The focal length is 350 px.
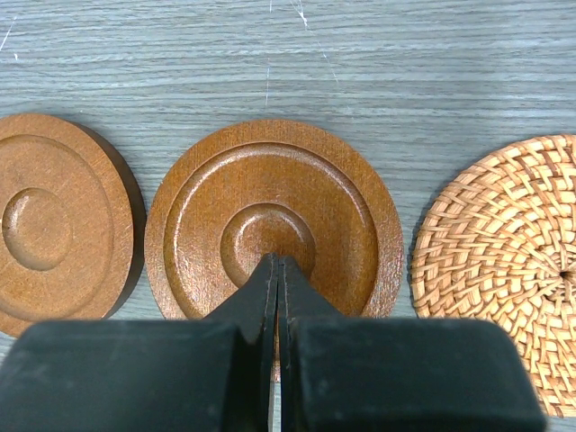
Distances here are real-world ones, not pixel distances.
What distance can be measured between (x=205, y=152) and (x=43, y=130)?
0.08 meters

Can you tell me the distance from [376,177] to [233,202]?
58 mm

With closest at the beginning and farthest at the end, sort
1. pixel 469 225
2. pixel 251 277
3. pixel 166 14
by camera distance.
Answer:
pixel 251 277 → pixel 469 225 → pixel 166 14

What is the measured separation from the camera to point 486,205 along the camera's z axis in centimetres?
13.6

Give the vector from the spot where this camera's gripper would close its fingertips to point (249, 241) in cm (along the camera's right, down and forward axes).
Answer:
(-1.2, -0.9, 0.2)

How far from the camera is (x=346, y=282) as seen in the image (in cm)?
14.2

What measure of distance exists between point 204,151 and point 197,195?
0.02m

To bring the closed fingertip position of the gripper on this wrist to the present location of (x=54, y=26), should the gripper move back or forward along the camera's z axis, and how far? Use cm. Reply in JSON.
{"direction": "forward", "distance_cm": 2.0}

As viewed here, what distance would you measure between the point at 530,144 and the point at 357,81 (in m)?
0.07

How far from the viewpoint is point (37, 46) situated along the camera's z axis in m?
0.17

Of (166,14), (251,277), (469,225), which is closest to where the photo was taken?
(251,277)

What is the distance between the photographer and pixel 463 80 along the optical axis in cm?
13.8

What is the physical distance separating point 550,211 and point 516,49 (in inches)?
2.48

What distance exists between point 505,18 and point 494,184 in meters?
0.06

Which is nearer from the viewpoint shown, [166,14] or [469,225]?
[469,225]

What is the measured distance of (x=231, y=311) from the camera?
0.09 meters

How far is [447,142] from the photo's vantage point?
0.14m

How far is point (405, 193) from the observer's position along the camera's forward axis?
14.5cm

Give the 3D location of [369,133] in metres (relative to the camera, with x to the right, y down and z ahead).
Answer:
(0.036, -0.036, 0.146)

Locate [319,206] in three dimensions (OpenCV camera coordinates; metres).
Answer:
(0.015, -0.005, 0.143)

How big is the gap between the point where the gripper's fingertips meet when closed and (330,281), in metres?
0.02

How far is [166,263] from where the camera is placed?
14.8 centimetres

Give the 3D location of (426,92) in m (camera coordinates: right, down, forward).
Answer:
(0.057, -0.051, 0.141)

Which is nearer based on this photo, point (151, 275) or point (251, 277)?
point (251, 277)

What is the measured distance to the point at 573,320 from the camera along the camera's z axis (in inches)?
5.22

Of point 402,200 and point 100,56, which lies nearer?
point 402,200

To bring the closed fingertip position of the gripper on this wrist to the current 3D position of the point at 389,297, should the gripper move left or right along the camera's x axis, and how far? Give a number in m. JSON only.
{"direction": "right", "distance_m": 0.043}
